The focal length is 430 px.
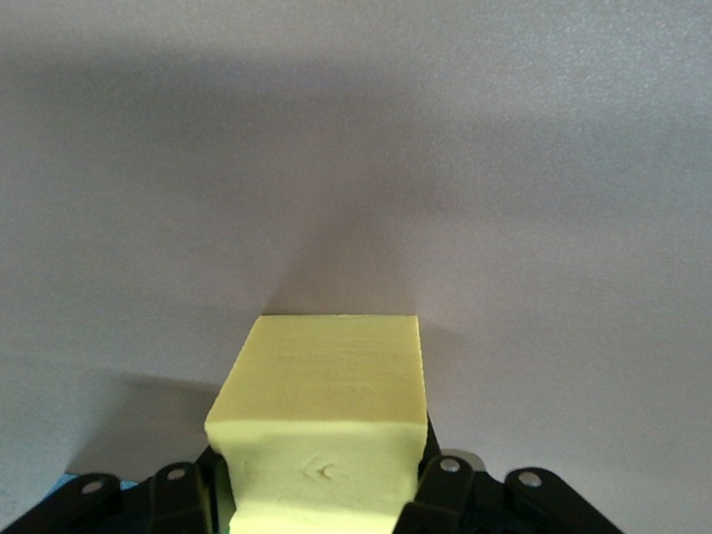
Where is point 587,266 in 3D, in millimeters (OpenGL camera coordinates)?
(82, 1, -152)

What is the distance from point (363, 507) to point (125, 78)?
0.154 metres

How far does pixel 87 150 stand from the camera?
0.149 m

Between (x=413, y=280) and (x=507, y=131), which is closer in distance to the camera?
(x=507, y=131)

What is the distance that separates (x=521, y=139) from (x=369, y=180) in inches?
1.97

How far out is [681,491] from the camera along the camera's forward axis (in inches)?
7.51

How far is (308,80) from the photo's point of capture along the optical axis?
0.134 meters

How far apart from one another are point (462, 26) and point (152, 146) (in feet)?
0.352

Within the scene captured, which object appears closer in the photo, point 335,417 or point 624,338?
point 335,417

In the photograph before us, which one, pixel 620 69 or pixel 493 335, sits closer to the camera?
pixel 620 69

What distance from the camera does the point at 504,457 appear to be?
191 mm

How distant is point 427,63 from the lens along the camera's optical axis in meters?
0.130

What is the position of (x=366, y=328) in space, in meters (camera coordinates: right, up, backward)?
(0.003, -0.022, -0.158)

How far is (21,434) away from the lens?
210mm

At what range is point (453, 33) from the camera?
0.126 meters

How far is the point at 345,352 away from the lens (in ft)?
0.475

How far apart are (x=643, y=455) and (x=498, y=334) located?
9.1 centimetres
